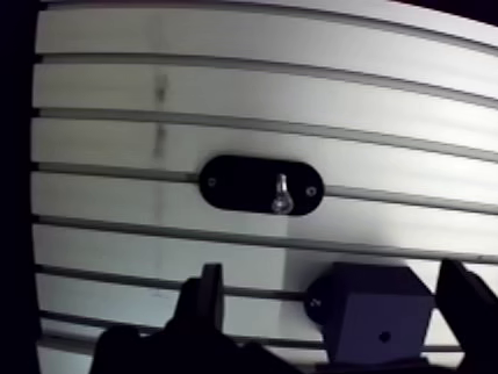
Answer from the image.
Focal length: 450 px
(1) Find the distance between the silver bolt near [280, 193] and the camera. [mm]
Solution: The silver bolt near [280, 193] sits about 351 millimeters away.
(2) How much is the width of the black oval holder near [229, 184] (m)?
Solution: I'd put it at 0.045 meters.
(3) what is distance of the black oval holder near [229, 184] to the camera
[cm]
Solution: Depth: 36.6 centimeters.
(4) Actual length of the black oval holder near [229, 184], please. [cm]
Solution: Somewhere around 10.7 centimeters.
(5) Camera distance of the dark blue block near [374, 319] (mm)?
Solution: It's about 332 millimeters away.
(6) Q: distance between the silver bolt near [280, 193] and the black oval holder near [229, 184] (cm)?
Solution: Straight line: 4.5 centimeters.
